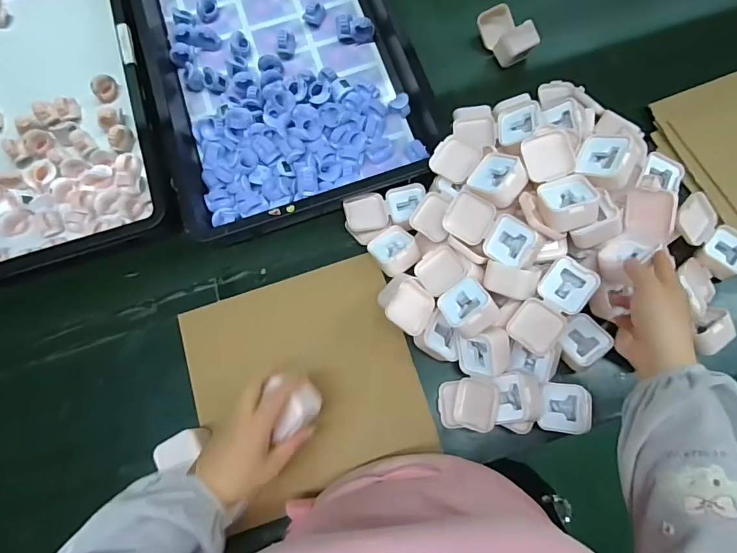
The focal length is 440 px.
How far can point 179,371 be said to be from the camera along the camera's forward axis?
61.6cm

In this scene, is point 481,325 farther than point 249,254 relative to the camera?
No

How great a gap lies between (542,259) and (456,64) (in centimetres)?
36.3

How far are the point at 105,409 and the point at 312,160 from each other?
43.2cm

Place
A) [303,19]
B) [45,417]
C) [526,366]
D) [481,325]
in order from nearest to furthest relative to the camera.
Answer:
1. [481,325]
2. [526,366]
3. [45,417]
4. [303,19]

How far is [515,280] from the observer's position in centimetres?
49.1

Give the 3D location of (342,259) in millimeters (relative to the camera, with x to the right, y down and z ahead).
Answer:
(-35, -24, 620)

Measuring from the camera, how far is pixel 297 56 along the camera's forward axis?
708 mm

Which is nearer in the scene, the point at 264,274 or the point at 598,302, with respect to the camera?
the point at 598,302

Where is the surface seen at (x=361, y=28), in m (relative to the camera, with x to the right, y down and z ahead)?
(-0.009, -0.386, 0.694)

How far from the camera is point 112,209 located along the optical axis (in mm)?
646

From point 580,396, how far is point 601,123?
37.6 cm

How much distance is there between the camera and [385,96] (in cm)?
67.9

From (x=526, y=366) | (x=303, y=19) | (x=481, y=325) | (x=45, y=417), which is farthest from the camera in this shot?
(x=303, y=19)

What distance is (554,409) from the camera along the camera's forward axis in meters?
0.528

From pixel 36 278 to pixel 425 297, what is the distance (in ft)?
1.737

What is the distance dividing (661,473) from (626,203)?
0.999 feet

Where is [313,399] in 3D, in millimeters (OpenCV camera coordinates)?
(-58, 132, 481)

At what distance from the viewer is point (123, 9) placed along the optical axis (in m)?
0.665

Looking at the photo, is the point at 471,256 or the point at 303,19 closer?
the point at 471,256

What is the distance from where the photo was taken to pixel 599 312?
21.39 inches

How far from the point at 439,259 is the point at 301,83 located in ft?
1.107

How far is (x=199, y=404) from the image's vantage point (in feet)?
1.892
